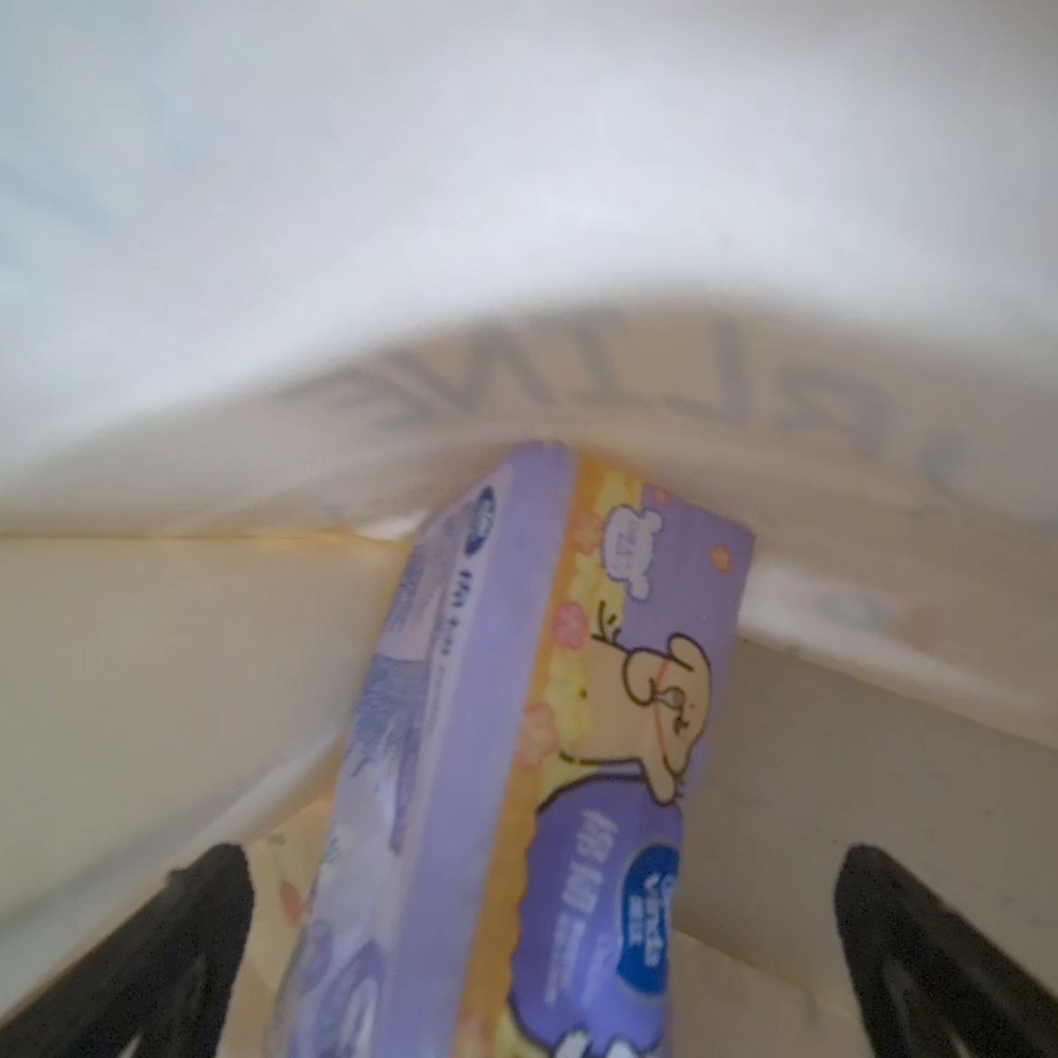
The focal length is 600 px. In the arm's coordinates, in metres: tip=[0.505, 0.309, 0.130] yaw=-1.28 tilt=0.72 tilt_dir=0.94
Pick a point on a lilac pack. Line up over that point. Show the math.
Lilac pack: pixel (537, 733)
Where the gripper would land: (541, 871)
Error right in the image ≈ -0.002 m
Error up in the image ≈ 0.019 m
Image right, in the arm's axes = (cos(yaw), sin(yaw)) = (cos(-1.28), sin(-1.28)) = (0.287, -0.958)
Image up, in the arm's axes = (-sin(yaw), cos(yaw)) = (0.958, 0.287)
Move = error right × image right + error up × image up = -0.002 × (0.287, -0.958) + 0.019 × (0.958, 0.287) = (0.018, 0.007) m
New position = tip + move = (0.505, 0.309) + (0.018, 0.007) = (0.523, 0.316) m
Length of the move = √(0.018² + 0.007²) = 0.019 m
Lined up before the move (within 0.02 m)? 0.019 < 0.02, so yes
